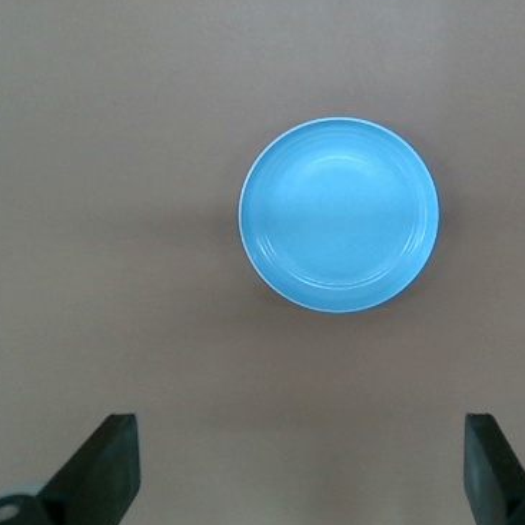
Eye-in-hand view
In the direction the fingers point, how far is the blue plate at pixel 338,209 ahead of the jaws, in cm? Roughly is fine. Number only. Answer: 41
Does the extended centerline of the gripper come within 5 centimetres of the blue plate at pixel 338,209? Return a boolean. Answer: true
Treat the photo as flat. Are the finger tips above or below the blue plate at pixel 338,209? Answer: below
